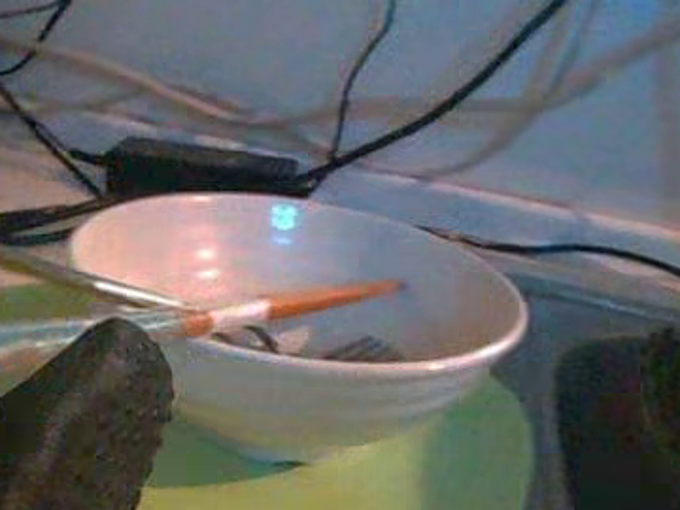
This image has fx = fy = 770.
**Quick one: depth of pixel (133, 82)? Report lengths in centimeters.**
56.6 centimeters

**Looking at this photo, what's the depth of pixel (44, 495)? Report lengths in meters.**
0.067 meters

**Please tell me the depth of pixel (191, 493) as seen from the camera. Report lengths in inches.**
9.7 inches

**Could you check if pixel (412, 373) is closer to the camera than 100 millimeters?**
No

